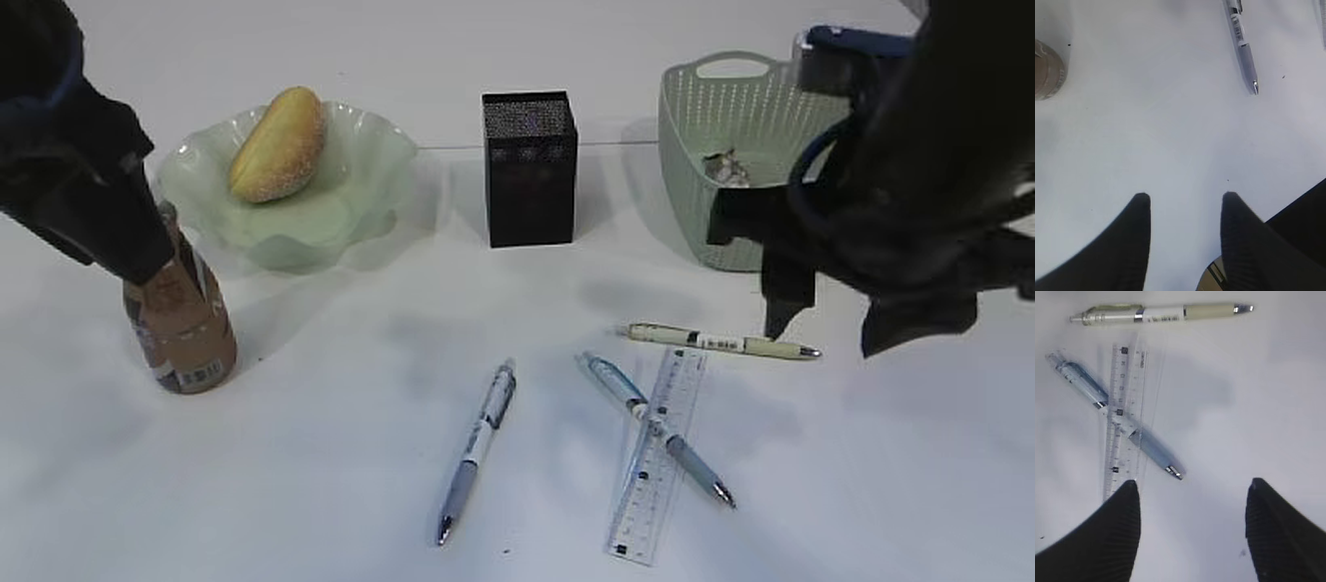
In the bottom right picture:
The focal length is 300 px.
To bring the tool in line with the blue pen near (1154, 451), nudge it left.
The end effector points straight at the ruler near (1122, 382) after shifting 55 millimeters left and 2 millimeters up.
Along the gripper's pointing direction, the blue pen near (1154, 451) lies ahead of the fingertips by 114 millimeters.
In this image, the depth of the ruler near (1122, 382) is roughly 250 millimeters.
